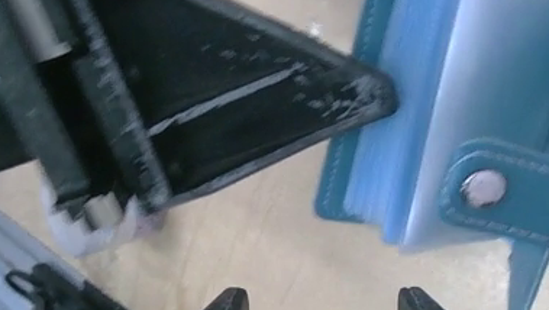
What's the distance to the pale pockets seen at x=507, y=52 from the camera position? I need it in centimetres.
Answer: 17.8
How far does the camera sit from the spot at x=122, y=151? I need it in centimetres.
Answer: 18.0
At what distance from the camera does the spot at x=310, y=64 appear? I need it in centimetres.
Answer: 19.5
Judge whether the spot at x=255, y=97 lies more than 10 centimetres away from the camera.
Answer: yes
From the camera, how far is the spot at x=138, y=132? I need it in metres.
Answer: 0.178
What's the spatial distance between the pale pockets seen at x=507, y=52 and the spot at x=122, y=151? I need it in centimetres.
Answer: 11.1
